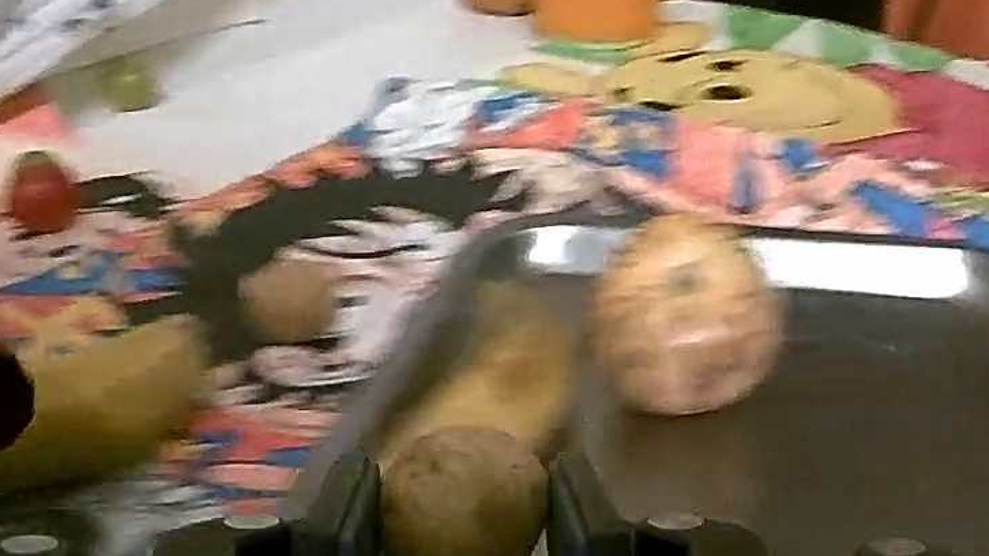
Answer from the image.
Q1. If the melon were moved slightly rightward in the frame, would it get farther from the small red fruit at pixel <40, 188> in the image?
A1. yes

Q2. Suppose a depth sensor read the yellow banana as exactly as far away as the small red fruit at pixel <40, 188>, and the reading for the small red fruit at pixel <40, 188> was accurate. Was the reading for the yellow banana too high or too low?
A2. too high

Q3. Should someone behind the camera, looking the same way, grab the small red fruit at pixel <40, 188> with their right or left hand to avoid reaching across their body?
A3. left

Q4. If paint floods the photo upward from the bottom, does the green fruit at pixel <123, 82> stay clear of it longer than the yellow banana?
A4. yes

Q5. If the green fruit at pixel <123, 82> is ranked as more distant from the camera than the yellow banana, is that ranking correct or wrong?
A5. correct

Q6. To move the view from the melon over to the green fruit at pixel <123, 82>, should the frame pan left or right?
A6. left

